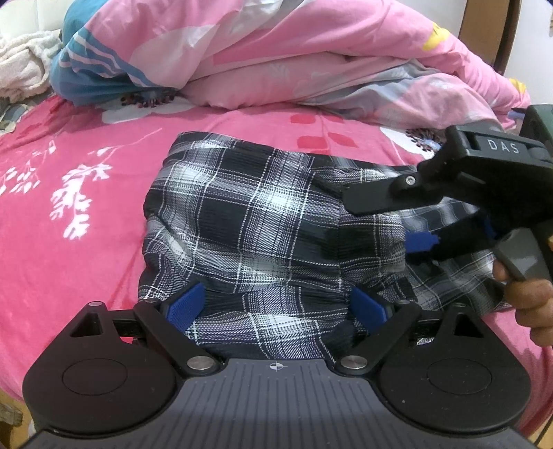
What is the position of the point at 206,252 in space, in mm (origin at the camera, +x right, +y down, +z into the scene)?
(-47, 17, 165)

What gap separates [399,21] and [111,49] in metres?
0.498

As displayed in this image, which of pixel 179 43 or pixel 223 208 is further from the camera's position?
pixel 179 43

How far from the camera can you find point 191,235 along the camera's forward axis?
16.8 cm

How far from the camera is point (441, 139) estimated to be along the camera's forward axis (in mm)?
496

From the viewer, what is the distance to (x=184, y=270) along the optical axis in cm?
16.1

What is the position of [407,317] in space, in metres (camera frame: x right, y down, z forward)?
(0.047, 0.033, 0.082)

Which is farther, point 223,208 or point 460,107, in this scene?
point 460,107

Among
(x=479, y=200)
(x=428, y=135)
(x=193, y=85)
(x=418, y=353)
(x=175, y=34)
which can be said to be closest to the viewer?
(x=418, y=353)

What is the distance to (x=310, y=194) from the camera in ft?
0.588

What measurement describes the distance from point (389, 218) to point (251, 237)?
9.1cm

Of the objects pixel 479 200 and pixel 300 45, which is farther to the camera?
pixel 300 45

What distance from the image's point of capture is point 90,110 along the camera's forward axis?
14.32 inches

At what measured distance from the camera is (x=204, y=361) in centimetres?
6.3

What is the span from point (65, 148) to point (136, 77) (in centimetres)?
16.2

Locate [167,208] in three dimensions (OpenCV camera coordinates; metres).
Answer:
(-0.079, -0.013, 0.172)

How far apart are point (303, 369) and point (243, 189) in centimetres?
13.3

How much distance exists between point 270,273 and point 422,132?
1.721 feet

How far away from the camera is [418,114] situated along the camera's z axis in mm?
434

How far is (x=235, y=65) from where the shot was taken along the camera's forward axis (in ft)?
1.166

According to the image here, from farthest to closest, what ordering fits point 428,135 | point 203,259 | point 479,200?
point 428,135, point 203,259, point 479,200

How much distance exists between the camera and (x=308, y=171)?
0.624 feet

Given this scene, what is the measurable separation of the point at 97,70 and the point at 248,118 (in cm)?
27.1
